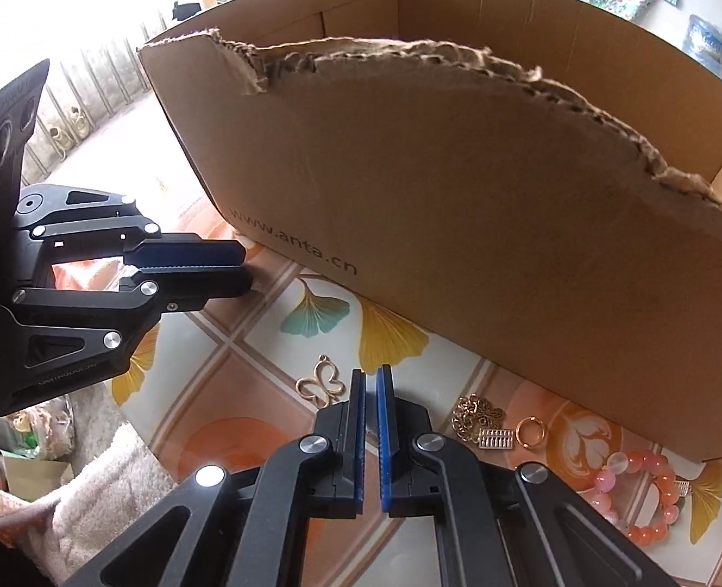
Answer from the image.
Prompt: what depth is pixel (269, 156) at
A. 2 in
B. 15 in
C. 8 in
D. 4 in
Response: D. 4 in

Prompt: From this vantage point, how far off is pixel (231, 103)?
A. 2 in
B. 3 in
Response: B. 3 in

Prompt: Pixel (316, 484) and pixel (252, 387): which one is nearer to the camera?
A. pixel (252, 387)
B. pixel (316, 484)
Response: B. pixel (316, 484)

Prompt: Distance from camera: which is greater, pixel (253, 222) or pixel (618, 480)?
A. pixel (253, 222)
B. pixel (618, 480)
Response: A. pixel (253, 222)

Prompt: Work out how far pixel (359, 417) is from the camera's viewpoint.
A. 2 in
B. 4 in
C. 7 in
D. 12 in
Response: B. 4 in

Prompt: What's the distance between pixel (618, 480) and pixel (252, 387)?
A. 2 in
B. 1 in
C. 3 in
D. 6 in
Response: D. 6 in

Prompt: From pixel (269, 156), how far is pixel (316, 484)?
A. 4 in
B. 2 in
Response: A. 4 in

